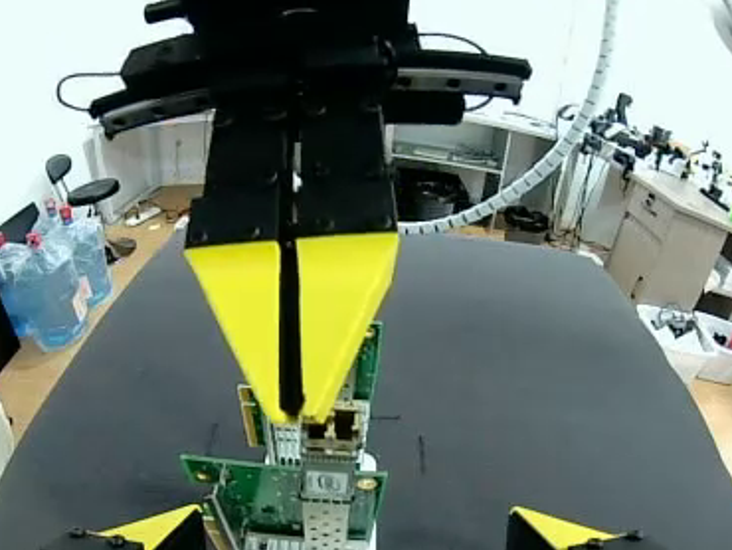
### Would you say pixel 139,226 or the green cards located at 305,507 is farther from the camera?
pixel 139,226

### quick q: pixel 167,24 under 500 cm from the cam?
yep

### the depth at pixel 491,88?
12 cm

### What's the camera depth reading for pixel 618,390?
37 cm

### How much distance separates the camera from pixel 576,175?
237 cm

